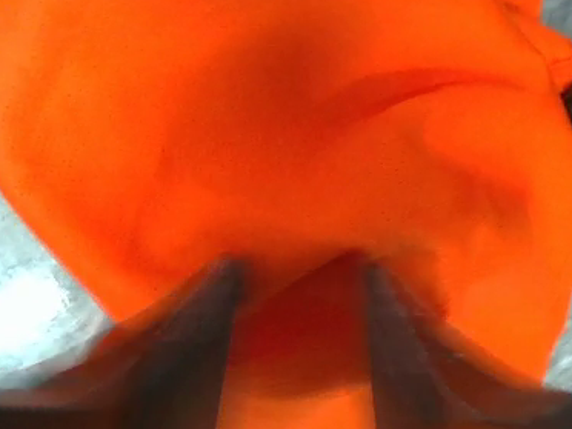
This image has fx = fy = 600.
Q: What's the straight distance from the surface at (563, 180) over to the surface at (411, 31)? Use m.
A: 0.077m
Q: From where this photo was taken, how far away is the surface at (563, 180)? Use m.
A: 0.195m
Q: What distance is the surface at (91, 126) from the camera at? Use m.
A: 0.160m
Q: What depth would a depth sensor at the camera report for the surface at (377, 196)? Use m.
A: 0.160m
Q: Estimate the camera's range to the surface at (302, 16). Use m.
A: 0.159m
